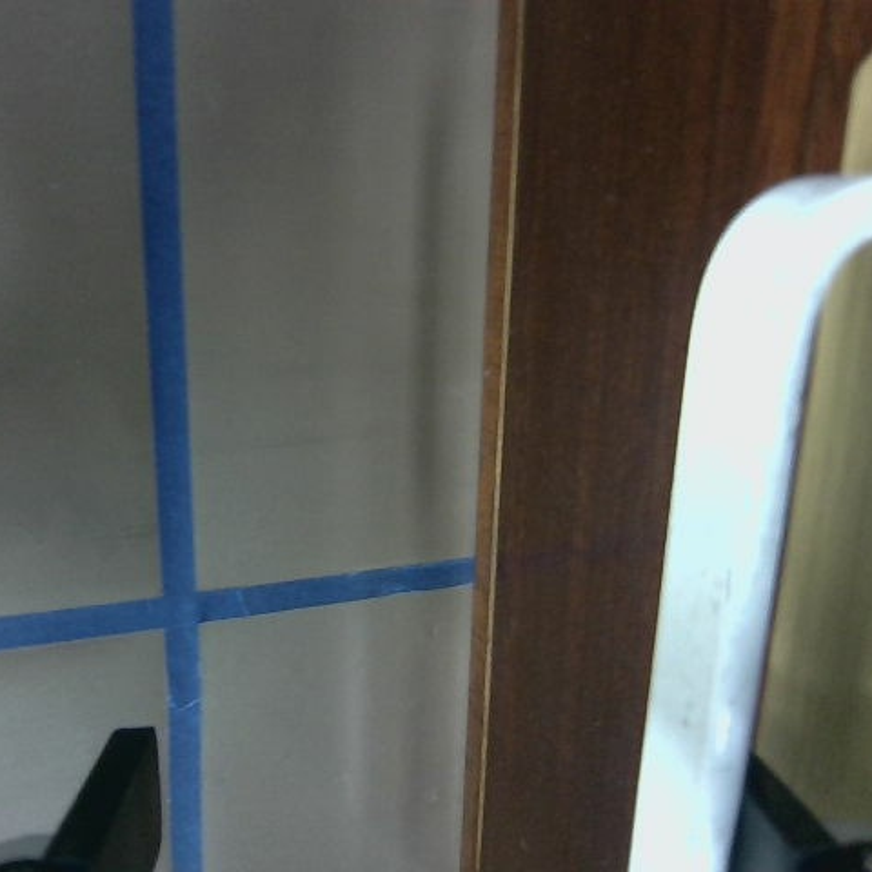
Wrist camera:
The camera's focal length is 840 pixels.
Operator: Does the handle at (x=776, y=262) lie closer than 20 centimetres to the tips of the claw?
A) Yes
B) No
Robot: A) Yes
